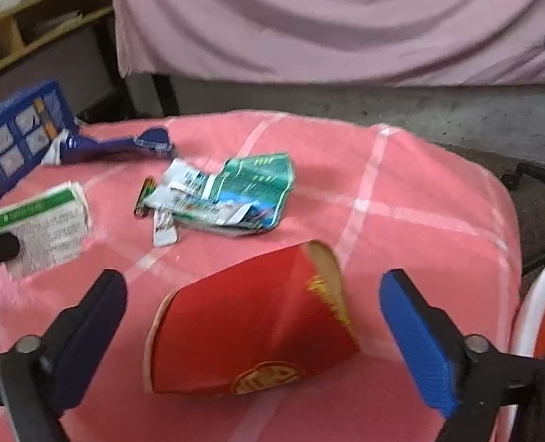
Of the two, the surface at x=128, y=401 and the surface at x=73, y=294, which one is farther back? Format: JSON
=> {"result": "surface at x=73, y=294"}
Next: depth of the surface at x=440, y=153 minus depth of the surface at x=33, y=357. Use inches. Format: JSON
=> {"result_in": 7.3}
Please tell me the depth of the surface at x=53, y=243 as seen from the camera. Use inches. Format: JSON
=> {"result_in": 7.1}
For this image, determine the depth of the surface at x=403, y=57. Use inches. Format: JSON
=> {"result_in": 30.7}
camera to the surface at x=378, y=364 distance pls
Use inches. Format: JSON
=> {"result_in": 5.1}
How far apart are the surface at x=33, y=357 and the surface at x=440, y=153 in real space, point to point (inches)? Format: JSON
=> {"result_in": 11.2}
